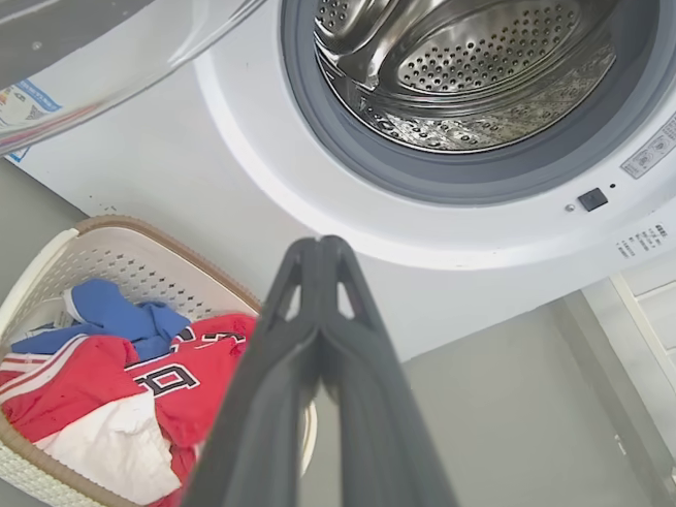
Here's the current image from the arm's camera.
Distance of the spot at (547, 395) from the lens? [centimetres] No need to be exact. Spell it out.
One hundred forty-one centimetres.
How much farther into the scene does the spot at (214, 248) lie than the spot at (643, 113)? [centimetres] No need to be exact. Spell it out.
Eighteen centimetres.
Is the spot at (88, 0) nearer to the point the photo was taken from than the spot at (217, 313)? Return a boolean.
True
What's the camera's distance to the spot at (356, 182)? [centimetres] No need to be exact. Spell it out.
Fifty-five centimetres.
